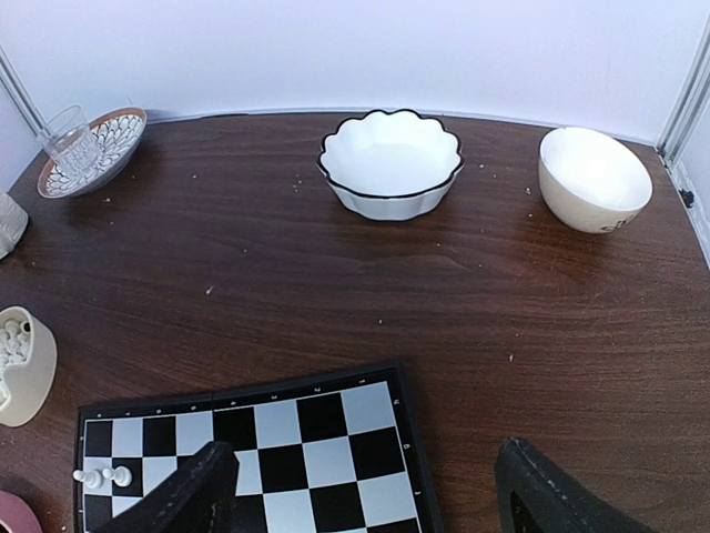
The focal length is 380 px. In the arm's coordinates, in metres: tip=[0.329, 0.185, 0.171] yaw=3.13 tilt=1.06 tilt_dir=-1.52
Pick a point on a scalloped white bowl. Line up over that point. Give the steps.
Scalloped white bowl: at (391, 166)
Spot straight below the gripper: (390, 489)
Gap right in the image ~ 0.014 m
Gap up in the image ~ 0.303 m
Image right, in the arm's axes = (cos(yaw), sin(yaw)) = (cos(3.13), sin(3.13)) = (-1.000, 0.012)
Image up, in the arm's axes = (-sin(yaw), cos(yaw)) = (-0.012, -1.000)
Move = gap right * image right + gap up * image up = 0.014 * (-1.000, 0.012) + 0.303 * (-0.012, -1.000) = (-0.018, -0.303) m
New position = tip + move = (0.329, 0.185) + (-0.018, -0.303) = (0.311, -0.118) m
Length of the move = sqrt((-0.018)**2 + (-0.303)**2) = 0.304 m
Lined up before the move (within 0.02 m)? 0.304 >= 0.02, so no
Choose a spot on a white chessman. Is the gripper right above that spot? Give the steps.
White chessman: at (92, 478)
Spot straight below the gripper: (390, 489)
Gap right in the image ~ -0.228 m
Gap up in the image ~ -0.020 m (as if seen from straight overhead; perspective puts the point's pixel above the landing spot)
Image right, in the arm's axes = (cos(yaw), sin(yaw)) = (cos(3.13), sin(3.13)) = (-1.000, 0.012)
Image up, in the arm's axes = (-sin(yaw), cos(yaw)) = (-0.012, -1.000)
Move = gap right * image right + gap up * image up = -0.228 * (-1.000, 0.012) + (-0.020) * (-0.012, -1.000) = (0.228, 0.017) m
New position = tip + move = (0.329, 0.185) + (0.228, 0.017) = (0.557, 0.202) m
Length of the move = sqrt(0.228**2 + 0.017**2) = 0.229 m
Lined up (within 0.02 m)? 0.229 >= 0.02, so no
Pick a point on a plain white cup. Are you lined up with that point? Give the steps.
Plain white cup: at (595, 183)
Spot straight below the gripper: (390, 489)
Gap right in the image ~ 0.230 m
Gap up in the image ~ 0.256 m
Image right, in the arm's axes = (cos(yaw), sin(yaw)) = (cos(3.13), sin(3.13)) = (-1.000, 0.012)
Image up, in the arm's axes = (-sin(yaw), cos(yaw)) = (-0.012, -1.000)
Move = gap right * image right + gap up * image up = 0.230 * (-1.000, 0.012) + 0.256 * (-0.012, -1.000) = (-0.233, -0.253) m
New position = tip + move = (0.329, 0.185) + (-0.233, -0.253) = (0.096, -0.068) m
Length of the move = sqrt((-0.233)**2 + (-0.253)**2) = 0.344 m
Lined up (within 0.02 m)? 0.344 >= 0.02, so no
